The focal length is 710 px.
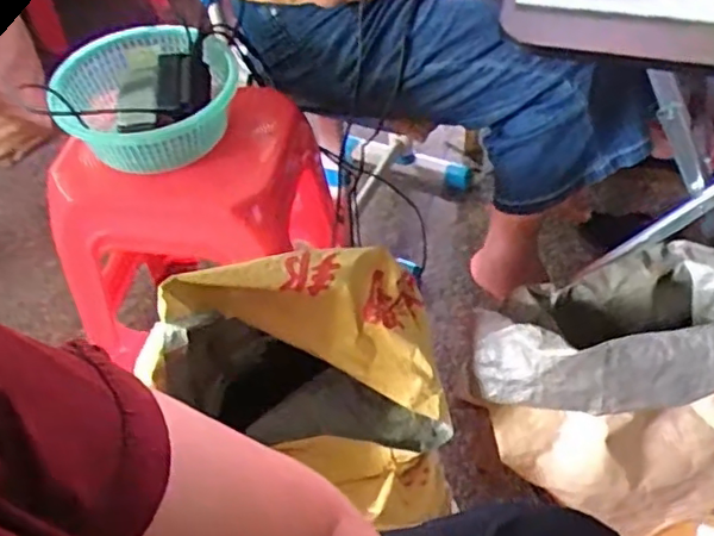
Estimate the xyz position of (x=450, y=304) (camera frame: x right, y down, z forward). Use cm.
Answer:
(18.9, 7.4, 144.3)

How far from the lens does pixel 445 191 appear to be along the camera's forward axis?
160.8 centimetres

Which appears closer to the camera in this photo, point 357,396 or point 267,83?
point 357,396

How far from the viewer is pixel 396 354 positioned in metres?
0.948

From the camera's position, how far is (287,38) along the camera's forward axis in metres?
1.056

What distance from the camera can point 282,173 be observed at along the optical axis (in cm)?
116.1

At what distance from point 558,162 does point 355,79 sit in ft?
1.061

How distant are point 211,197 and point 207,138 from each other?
0.078 m

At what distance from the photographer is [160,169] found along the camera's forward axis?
37.46 inches

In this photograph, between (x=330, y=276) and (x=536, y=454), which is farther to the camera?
(x=536, y=454)

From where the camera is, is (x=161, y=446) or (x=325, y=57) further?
(x=325, y=57)

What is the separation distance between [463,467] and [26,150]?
4.531 ft

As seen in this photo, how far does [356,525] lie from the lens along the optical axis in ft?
1.198

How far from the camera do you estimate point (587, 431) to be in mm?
949

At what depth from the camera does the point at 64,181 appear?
0.951 metres

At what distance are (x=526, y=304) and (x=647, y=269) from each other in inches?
6.79

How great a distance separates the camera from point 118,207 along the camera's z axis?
941 mm

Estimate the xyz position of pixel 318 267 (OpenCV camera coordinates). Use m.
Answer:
(-0.049, -0.001, 0.898)

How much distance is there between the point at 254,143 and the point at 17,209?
42.91 inches

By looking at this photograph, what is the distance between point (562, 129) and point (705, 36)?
276 mm

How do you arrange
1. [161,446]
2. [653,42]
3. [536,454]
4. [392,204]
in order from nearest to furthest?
[161,446]
[653,42]
[536,454]
[392,204]

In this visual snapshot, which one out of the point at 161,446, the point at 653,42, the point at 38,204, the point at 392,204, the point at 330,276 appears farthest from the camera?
the point at 38,204

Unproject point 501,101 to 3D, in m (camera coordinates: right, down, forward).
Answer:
(0.203, -0.233, 1.001)
